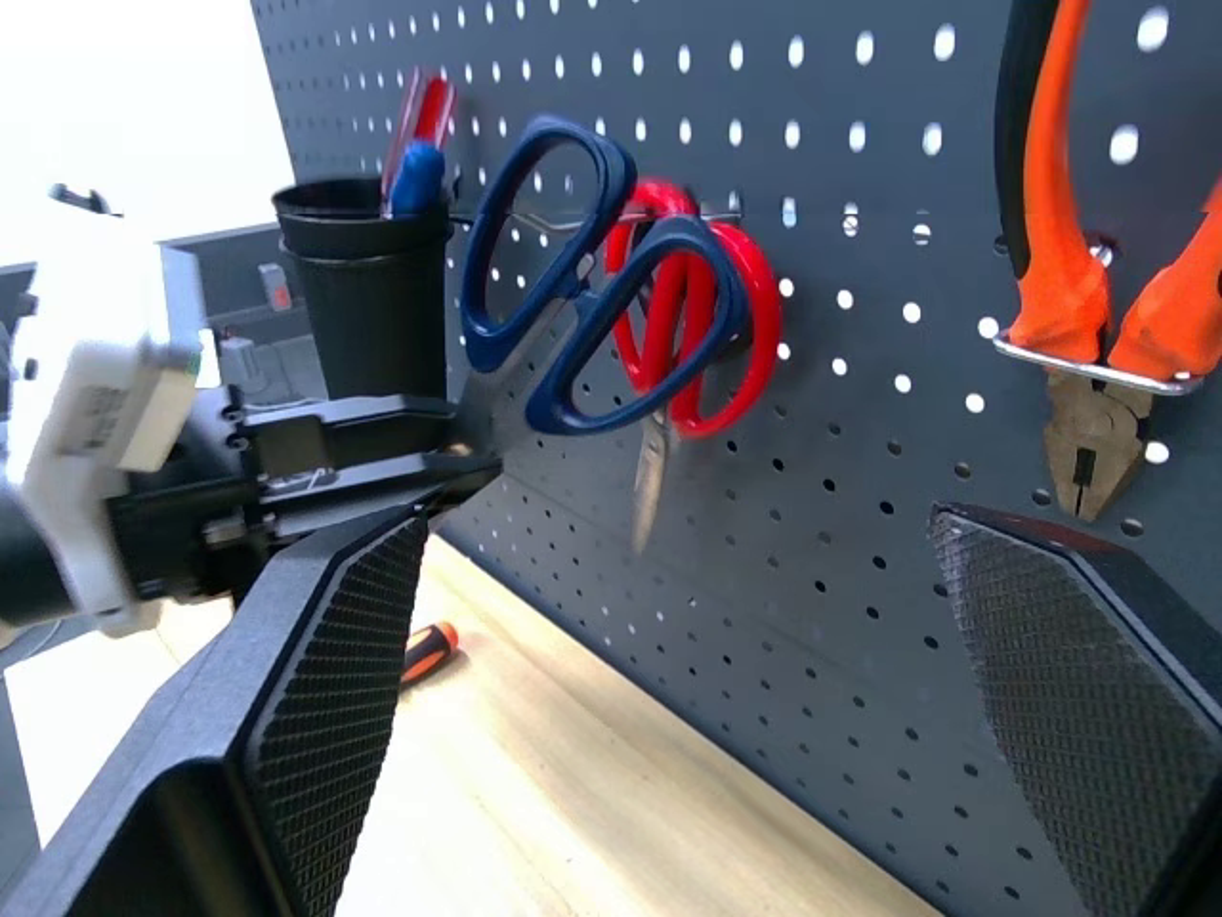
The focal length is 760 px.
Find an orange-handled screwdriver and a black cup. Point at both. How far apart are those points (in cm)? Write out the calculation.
Orange-handled screwdriver: at (434, 640), depth ≈ 45.4 cm
Black cup: at (371, 272), depth ≈ 31.8 cm
Gap in the image plane ≈ 18.9 cm
Depth gap = 45.4 − 31.8 = 13.6 cm
Straight-line distance = √(gap in the image plane² + depth gap²) = √(18.9² + 13.6²) = 23.3 cm
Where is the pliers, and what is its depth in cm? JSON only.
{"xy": [1169, 344], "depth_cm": 14.8}
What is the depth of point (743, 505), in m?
0.30
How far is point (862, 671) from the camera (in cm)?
28.8
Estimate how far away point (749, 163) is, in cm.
23.7
